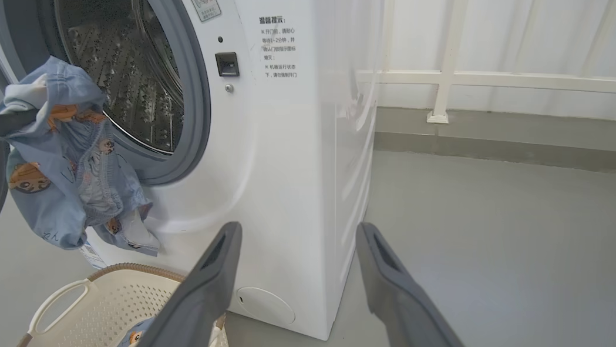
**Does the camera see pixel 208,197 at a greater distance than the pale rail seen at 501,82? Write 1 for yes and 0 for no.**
0

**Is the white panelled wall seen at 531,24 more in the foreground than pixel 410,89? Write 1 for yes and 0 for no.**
1

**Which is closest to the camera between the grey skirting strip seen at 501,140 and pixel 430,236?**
pixel 430,236

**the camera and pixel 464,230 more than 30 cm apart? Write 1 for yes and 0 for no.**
1

